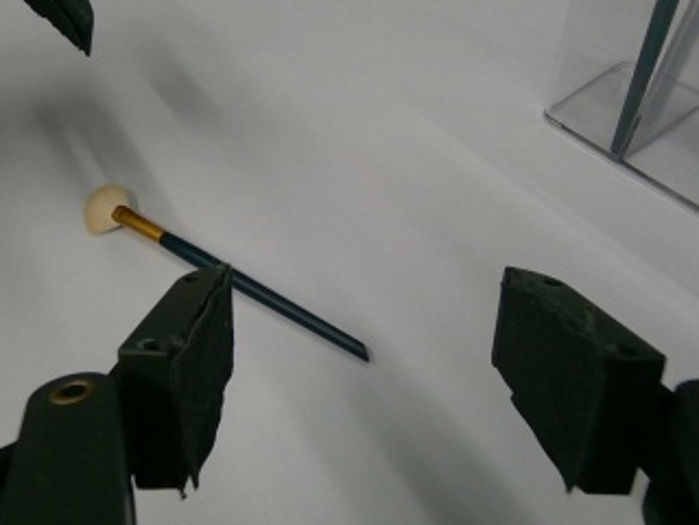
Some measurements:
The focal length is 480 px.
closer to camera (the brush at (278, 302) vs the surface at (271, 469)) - the surface at (271, 469)
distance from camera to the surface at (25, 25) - 37cm
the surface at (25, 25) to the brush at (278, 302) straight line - 37cm
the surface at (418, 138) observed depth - 23cm
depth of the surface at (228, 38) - 31cm
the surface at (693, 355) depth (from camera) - 16cm
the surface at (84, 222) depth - 23cm
